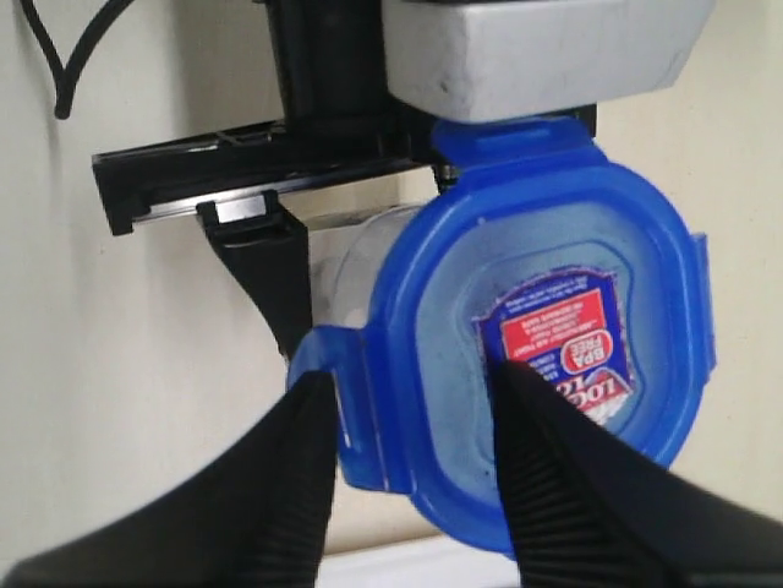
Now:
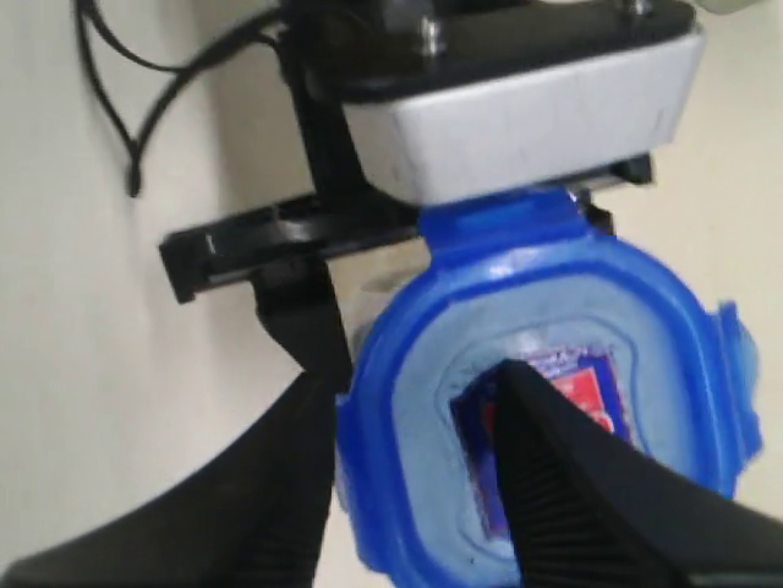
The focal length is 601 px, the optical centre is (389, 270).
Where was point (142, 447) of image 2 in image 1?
[76, 359]
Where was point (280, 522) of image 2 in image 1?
on the gripper
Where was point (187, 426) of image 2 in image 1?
[127, 342]
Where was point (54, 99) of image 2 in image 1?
out of view
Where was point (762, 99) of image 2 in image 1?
[746, 74]
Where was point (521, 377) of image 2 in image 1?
on the gripper
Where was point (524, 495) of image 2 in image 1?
on the gripper
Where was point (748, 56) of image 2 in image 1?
[738, 28]
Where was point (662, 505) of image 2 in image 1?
on the gripper
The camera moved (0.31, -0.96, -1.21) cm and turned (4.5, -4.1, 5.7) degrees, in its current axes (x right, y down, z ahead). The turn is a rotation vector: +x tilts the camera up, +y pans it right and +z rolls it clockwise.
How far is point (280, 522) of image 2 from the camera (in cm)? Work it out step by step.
Same point in image 1: it moves with the camera, so can't triangulate
Estimated depth: about 7.6 cm
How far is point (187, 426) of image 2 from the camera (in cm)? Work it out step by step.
Same point in image 1: (127, 342)
Lens distortion: small
Corrected for the turn = (127, 342) rotated by (-4.5, 4.1, -5.7) degrees = (184, 411)
Disparity in y = 411 - 426 = -15 px
Pixels from centre = 411 - 270 = 141 px
Depth = (focal length * move down - pixels from centre * move ahead) / disparity = (601 * (-0.96) - 141 * (-1.21)) / (-15) = (-576.96 - (-170.61)) / (-15) = -406.35 / (-15) = 27.1 cm
